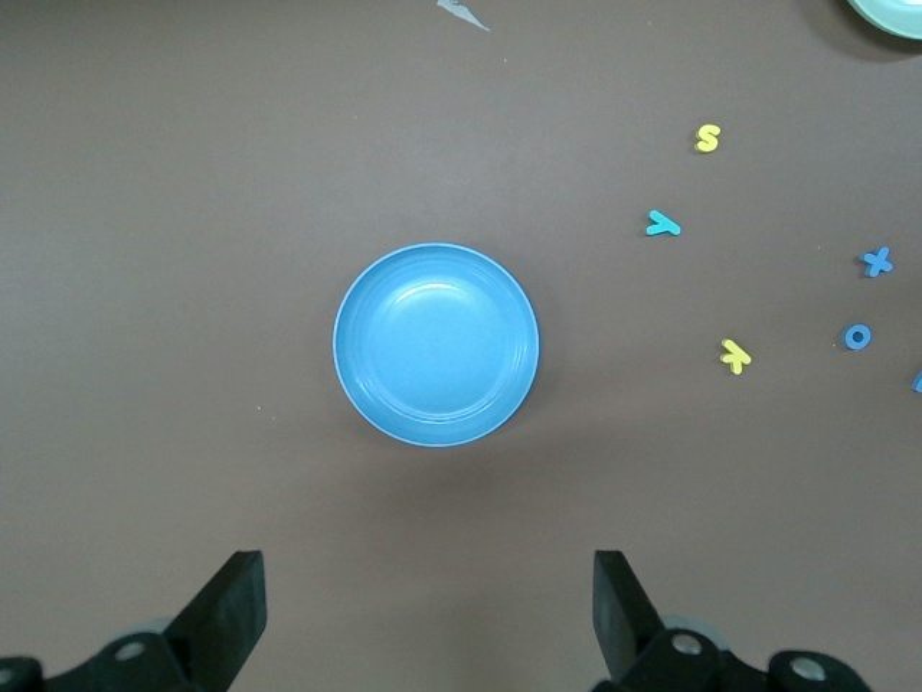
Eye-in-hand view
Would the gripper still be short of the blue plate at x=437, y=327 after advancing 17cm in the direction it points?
yep
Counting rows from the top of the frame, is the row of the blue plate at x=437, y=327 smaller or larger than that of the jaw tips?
smaller
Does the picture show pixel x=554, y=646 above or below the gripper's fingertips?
below
